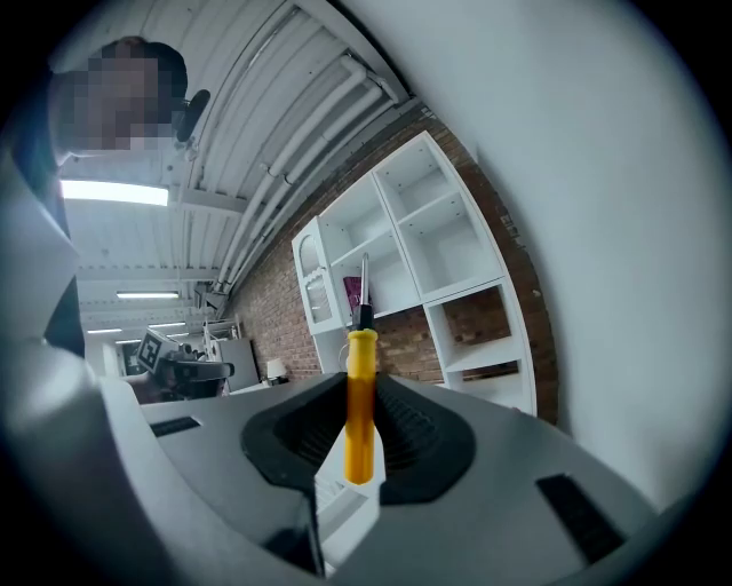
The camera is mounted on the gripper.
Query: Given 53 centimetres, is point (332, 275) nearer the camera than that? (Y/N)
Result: N
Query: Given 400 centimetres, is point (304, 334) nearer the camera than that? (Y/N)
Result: Y
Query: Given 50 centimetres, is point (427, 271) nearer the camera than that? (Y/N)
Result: N
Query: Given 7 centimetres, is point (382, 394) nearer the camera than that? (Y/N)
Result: N
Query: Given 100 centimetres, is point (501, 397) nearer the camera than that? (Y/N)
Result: Y
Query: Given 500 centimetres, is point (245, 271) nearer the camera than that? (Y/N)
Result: Y
